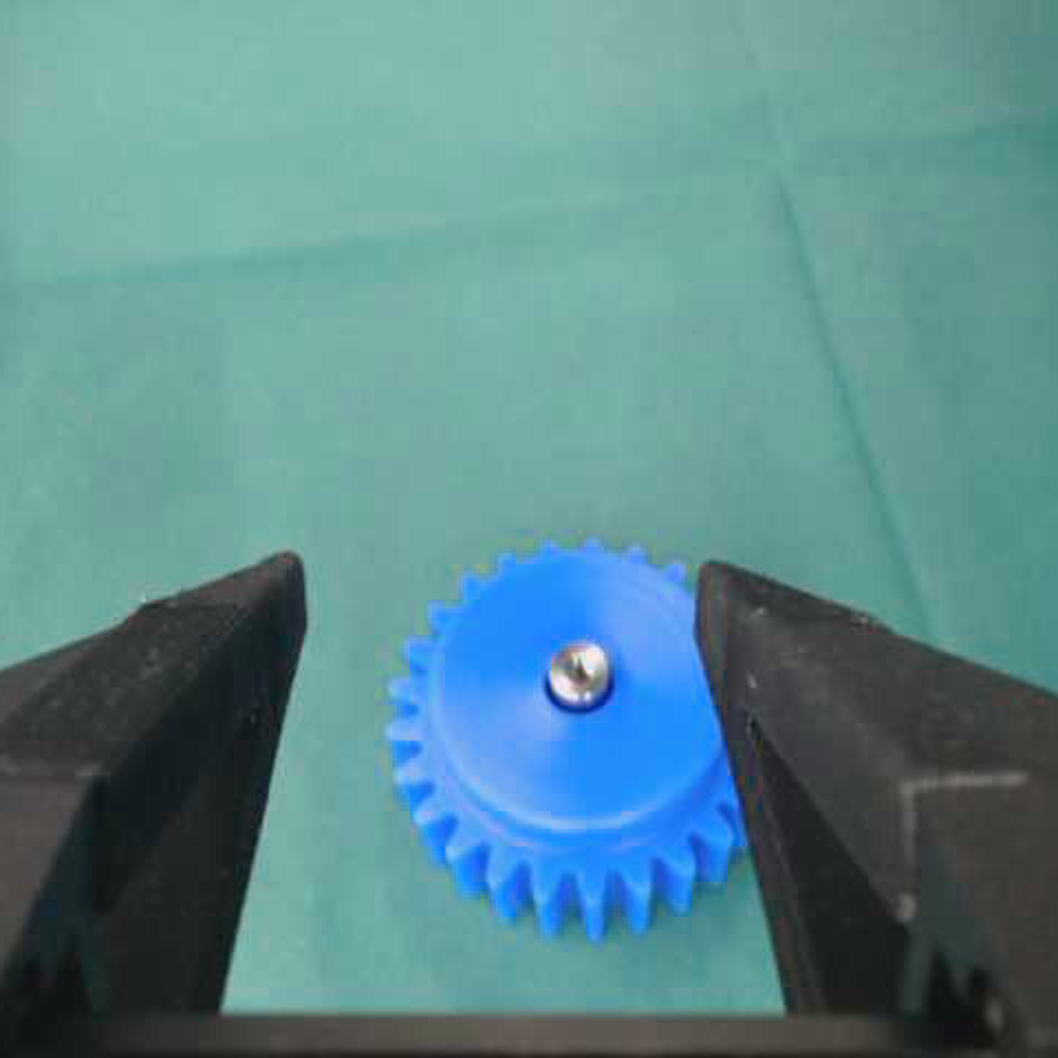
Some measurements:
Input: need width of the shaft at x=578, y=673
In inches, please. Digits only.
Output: 0.5
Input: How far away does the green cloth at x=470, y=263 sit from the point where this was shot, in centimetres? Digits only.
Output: 38.2
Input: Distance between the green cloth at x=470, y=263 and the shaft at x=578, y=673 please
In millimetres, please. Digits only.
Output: 149
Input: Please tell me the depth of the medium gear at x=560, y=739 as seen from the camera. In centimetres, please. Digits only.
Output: 27.0
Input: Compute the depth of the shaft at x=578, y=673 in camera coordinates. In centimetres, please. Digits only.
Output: 27.4
